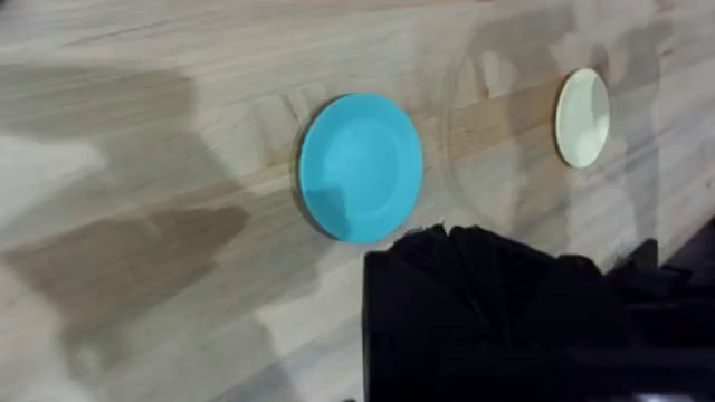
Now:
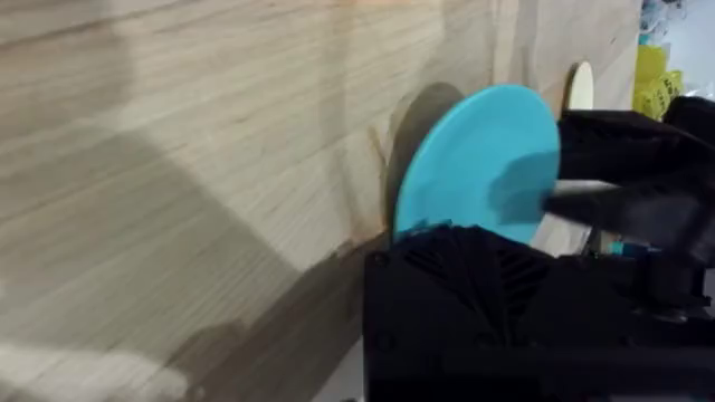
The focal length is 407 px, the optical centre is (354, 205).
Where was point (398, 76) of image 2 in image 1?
[310, 65]
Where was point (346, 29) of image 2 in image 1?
[263, 36]
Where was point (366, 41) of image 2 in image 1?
[280, 43]
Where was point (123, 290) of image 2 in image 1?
[117, 145]
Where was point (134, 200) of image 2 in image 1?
[125, 107]
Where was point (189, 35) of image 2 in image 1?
[157, 38]
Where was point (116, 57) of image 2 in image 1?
[122, 46]
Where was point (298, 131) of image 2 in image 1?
[223, 89]
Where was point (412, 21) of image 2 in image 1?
[325, 32]
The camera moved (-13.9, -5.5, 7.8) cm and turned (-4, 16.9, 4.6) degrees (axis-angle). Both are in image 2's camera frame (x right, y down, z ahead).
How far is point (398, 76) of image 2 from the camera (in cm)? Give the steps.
Same point in image 1: (310, 65)
Lens distortion: small
Corrected for the turn = (310, 65) rotated by (4, -16.9, -4.6) degrees = (163, 28)
Parallax in x = 163 − 398 = -235 px
Pixels from centre = 163 − 354 = -191 px
Depth = (focal length × move right − pixels from centre × move ahead) / parallax = (407 × (-13.9) − (-191) × 7.8) / (-235) = (-5657.3 − (-1489.8)) / (-235) = -4167.5 / (-235) = 17.7 cm
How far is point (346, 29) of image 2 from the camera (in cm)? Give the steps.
Same point in image 1: (263, 36)
Lens distortion: small
Corrected for the turn = (263, 36) rotated by (4, -16.9, -4.6) degrees = (100, -9)
Parallax in x = 100 − 346 = -246 px
Pixels from centre = 100 − 354 = -254 px
Depth = (focal length × move right − pixels from centre × move ahead) / parallax = (407 × (-13.9) − (-254) × 7.8) / (-246) = (-5657.3 − (-1981.2)) / (-246) = -3676.1 / (-246) = 14.9 cm
